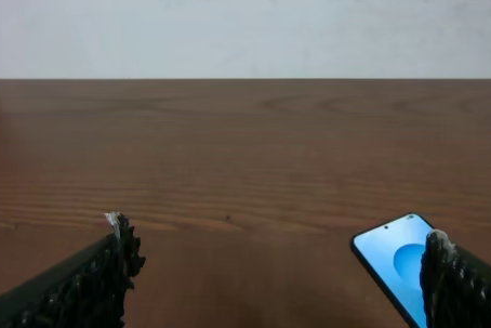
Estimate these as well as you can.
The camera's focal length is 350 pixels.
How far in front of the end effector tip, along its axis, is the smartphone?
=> 5.9 inches.
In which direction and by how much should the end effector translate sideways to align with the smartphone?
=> Right by 3.5 inches.
